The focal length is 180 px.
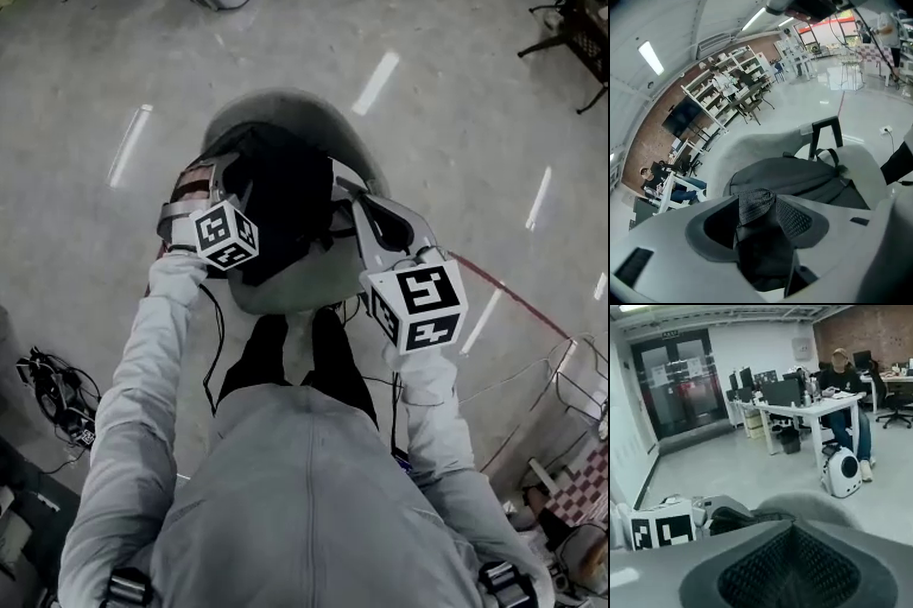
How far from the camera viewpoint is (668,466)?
317.5 cm

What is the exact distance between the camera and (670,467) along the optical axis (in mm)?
3100

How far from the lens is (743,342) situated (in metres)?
3.934

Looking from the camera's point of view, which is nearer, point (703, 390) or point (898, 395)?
point (898, 395)

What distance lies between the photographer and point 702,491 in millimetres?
2151

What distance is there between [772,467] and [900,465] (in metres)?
1.498

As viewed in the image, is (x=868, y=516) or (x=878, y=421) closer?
(x=868, y=516)

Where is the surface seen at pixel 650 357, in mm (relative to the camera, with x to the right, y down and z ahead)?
(-2665, -2156, 3478)

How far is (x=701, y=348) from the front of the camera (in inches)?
147.19

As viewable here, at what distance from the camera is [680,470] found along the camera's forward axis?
9.557 ft

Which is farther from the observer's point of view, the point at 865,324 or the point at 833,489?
the point at 865,324

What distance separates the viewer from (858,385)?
5.722ft

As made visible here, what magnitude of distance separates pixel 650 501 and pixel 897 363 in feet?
15.637

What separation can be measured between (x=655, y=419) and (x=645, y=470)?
68.80 inches

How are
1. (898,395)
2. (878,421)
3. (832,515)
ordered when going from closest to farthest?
1. (832,515)
2. (898,395)
3. (878,421)

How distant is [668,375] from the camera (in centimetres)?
373.5

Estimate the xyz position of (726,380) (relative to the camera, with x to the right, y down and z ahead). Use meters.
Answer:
(-0.924, -1.855, 4.132)

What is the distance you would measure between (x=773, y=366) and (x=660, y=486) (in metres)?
3.809

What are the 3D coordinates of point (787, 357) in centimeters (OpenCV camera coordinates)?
(65.6, -271.1, 435.5)

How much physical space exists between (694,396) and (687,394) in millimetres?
174

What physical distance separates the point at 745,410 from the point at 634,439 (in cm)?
200.8

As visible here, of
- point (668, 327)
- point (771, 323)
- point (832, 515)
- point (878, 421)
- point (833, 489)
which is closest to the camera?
point (832, 515)

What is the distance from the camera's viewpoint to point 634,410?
302.1 cm
